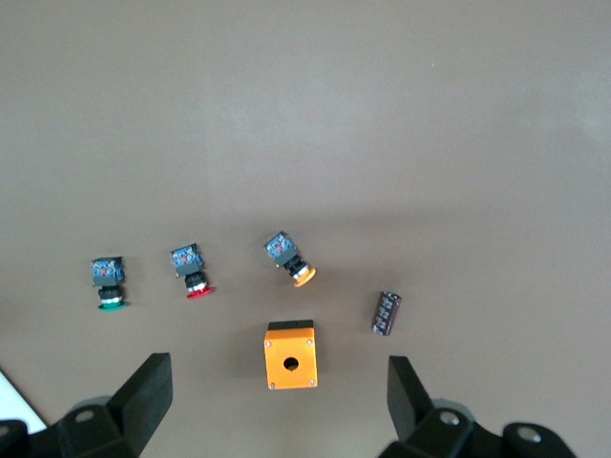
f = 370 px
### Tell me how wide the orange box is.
71 millimetres

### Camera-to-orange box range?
525 millimetres

